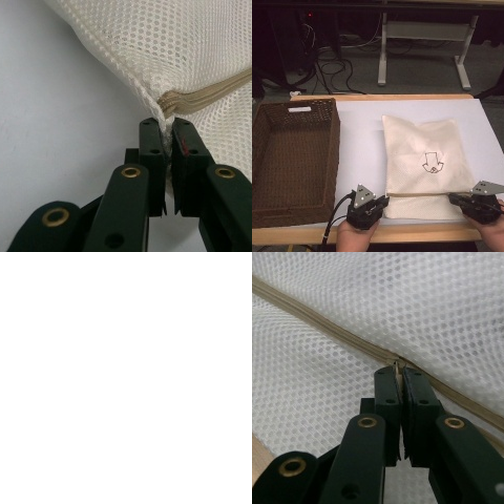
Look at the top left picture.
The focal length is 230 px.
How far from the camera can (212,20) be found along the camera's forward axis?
169 millimetres

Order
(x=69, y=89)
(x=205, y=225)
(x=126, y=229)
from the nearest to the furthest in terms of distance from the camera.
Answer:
1. (x=126, y=229)
2. (x=205, y=225)
3. (x=69, y=89)

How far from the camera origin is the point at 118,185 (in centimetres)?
6.6

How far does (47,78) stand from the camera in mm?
176

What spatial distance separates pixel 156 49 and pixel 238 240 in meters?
0.103

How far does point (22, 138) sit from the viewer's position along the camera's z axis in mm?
142

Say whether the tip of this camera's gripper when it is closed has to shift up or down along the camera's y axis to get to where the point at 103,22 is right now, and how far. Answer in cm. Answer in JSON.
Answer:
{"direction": "up", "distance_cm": 6.4}

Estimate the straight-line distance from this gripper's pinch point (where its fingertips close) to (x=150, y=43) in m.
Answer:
0.055

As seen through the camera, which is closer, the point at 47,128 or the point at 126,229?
the point at 126,229

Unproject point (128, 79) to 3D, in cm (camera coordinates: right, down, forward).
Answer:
(0.2, -2.3, 11.1)

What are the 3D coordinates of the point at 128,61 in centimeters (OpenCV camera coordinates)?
(0.2, -3.2, 11.5)

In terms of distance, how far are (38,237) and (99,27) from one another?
0.107 m

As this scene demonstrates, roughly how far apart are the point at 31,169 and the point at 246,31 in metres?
0.195

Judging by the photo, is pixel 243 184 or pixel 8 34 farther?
pixel 8 34

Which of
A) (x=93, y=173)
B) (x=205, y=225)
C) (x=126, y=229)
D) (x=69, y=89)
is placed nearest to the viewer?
(x=126, y=229)

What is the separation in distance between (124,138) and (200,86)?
0.060m

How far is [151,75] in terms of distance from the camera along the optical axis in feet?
0.354

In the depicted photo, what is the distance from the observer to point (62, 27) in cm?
21.9

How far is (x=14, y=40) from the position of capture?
0.194m

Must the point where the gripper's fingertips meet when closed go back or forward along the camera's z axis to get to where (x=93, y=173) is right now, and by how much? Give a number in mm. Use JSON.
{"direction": "forward", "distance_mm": 24}

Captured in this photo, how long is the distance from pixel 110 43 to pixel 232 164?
9.7cm

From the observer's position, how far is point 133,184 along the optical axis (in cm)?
6.6

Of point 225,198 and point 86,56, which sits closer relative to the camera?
point 225,198

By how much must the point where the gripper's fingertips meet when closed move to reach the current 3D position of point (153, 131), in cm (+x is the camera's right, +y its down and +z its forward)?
(-0.6, -0.5, -1.9)

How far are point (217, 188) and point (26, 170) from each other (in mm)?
106

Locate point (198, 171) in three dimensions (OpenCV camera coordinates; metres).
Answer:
(0.025, 0.015, 0.075)

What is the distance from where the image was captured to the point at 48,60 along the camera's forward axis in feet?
0.617
